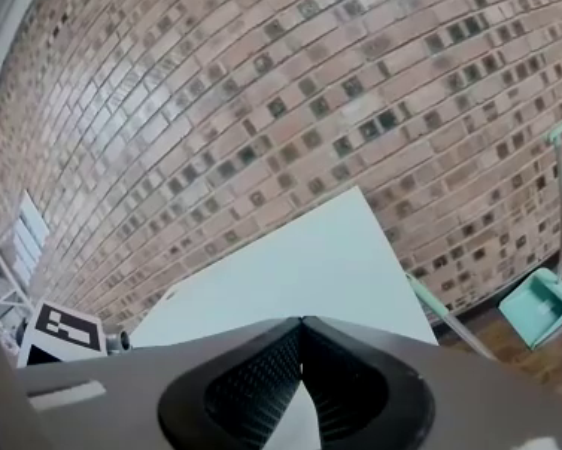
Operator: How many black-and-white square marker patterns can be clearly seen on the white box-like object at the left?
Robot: One black-and-white square marker pattern can be clearly seen there.
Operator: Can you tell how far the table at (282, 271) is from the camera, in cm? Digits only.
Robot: 42.8
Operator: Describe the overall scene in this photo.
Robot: A tilted, wide-angle view shows a dark gripper over a grey surface, with a large plain white panel or surface just beyond it. A wall with a brick pattern in pinkish, tan and dark tones curves across the background. A white object with a black-and-white marker is at the left, and pale green items are at the right near a brown floor.
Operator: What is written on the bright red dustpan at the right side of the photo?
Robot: The dustpan-like object at the right is pale green, not red, and no writing can be seen on it.
